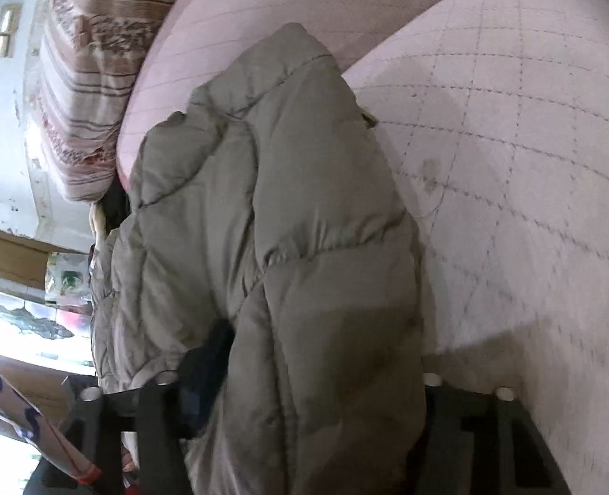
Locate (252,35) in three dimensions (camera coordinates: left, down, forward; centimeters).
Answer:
(5.0, -21.4, 20.9)

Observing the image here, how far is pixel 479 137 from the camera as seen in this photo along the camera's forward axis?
117mm

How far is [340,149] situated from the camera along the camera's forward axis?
4.68 inches

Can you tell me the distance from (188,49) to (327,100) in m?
0.230

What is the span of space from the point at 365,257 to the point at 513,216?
0.075 m

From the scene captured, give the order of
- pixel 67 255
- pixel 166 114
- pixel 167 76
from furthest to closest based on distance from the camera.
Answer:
pixel 67 255
pixel 166 114
pixel 167 76

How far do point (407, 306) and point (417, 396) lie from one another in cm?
3.6

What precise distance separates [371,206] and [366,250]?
0.019 metres

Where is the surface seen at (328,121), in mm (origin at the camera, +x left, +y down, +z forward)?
(-12, -62, 124)

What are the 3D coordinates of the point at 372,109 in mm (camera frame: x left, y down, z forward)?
(-55, -109, 190)

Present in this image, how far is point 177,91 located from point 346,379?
1.138 feet

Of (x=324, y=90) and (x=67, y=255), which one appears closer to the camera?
(x=324, y=90)

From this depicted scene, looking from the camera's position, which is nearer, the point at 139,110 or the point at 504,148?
the point at 504,148

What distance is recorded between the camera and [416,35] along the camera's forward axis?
0.167m

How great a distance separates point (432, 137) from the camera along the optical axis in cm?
14.3

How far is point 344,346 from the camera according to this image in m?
0.089

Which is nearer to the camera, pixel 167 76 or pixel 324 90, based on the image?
pixel 324 90

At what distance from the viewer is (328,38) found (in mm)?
209

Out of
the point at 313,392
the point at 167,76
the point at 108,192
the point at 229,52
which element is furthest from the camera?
the point at 108,192

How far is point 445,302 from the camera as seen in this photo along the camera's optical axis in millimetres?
116

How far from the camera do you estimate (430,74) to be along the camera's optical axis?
15.2 cm

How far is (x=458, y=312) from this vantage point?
0.357ft

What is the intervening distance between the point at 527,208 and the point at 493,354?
0.066 m
